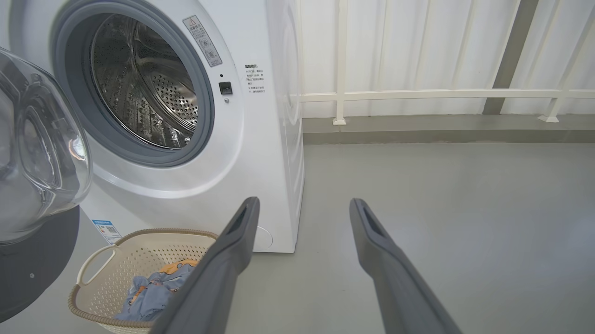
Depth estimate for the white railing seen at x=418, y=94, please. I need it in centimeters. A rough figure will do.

116 cm

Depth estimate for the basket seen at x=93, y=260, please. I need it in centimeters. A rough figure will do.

48 cm

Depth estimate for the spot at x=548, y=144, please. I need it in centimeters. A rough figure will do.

106 cm

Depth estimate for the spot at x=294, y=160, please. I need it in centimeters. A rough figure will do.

64 cm

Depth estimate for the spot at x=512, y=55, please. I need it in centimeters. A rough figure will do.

106 cm

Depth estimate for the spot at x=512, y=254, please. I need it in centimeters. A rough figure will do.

58 cm

